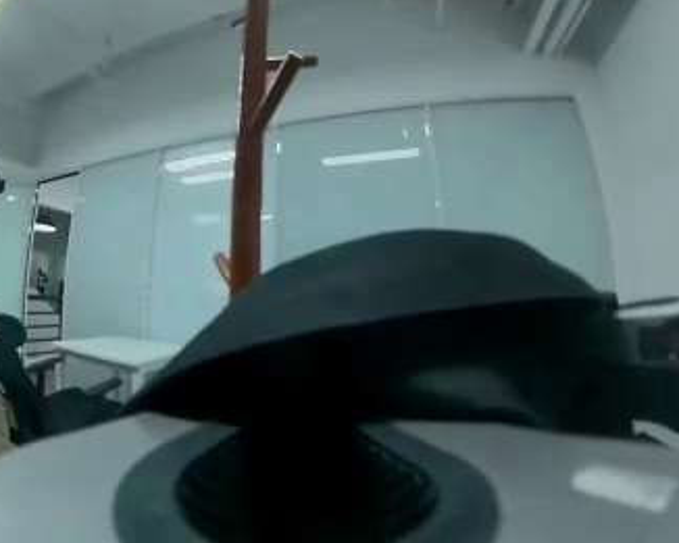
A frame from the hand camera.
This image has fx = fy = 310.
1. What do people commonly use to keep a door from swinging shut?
A doorstop
2. distance from camera to the spot at (x=213, y=184), in meters? No need to be exact. Just the number.
2.2
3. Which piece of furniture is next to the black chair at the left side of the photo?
A white table
4. Distance from the coat rack at (x=253, y=107) to the spot at (x=213, y=184), in meters? No need to be exact. Just the number.
2.2
5. From the camera, how far is the coat rack at (x=253, y=107), in meters? No need to be exact. Just the number.
0.3
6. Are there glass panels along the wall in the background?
Yes, glass panels run along the wall in the background.
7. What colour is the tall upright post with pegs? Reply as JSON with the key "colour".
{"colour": "brown"}
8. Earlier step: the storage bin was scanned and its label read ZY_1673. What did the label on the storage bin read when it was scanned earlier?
The storage bin's label read ZY_1673.
